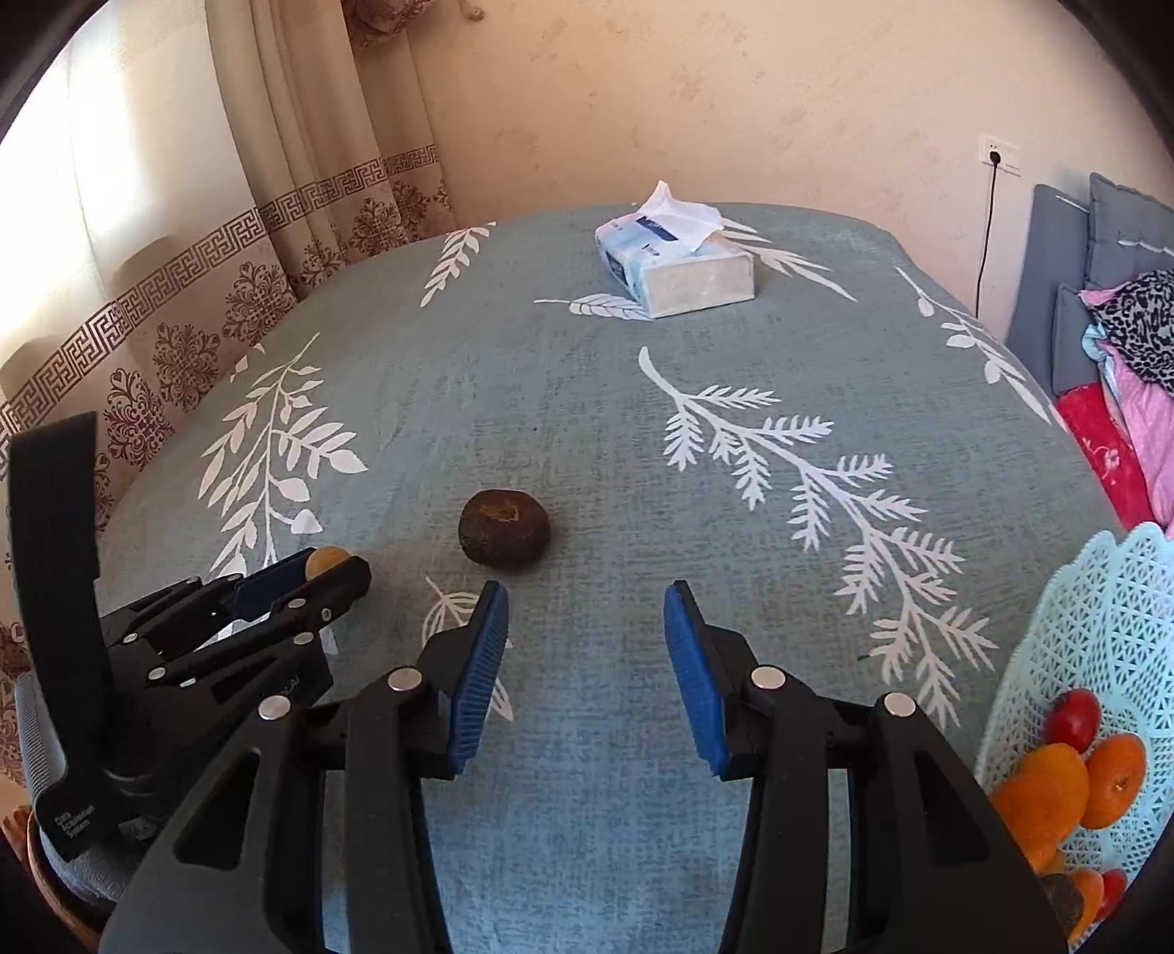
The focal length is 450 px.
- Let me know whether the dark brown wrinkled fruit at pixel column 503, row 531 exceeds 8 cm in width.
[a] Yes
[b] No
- b
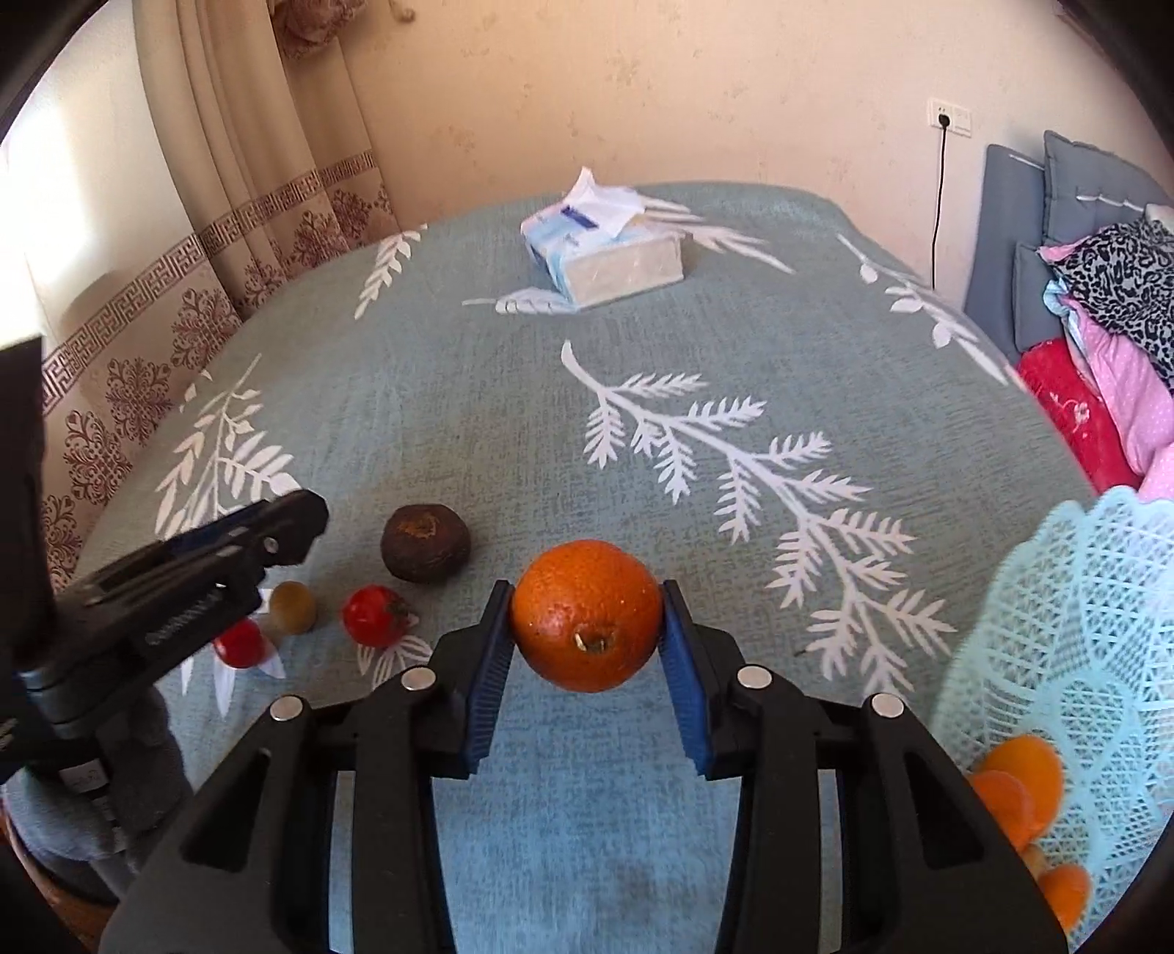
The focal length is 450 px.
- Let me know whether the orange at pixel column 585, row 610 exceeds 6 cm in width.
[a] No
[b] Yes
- a
